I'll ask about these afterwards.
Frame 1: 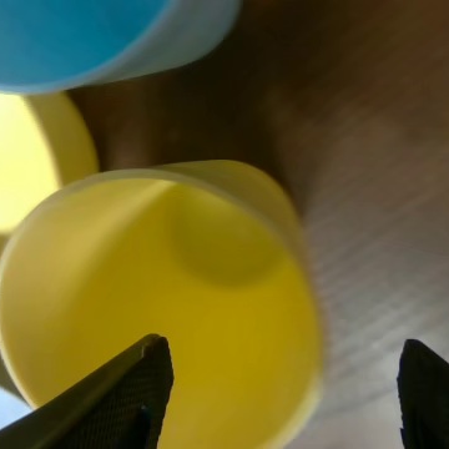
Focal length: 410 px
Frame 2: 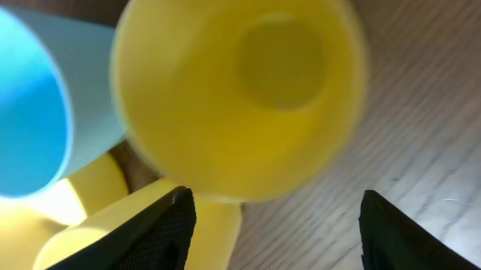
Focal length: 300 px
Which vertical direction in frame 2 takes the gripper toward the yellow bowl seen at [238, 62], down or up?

Up

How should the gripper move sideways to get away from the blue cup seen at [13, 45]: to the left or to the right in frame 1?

Right

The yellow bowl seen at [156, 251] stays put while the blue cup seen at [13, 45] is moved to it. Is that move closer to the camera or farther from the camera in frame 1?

Farther

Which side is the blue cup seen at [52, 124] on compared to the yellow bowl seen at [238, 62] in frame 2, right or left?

Left

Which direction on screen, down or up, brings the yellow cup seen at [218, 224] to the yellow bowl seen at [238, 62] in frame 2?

Up

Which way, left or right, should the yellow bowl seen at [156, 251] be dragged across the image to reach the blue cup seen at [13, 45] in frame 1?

Left

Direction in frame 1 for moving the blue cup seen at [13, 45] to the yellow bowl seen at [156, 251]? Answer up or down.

Down

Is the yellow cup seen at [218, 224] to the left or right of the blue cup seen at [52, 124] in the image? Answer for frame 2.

Right

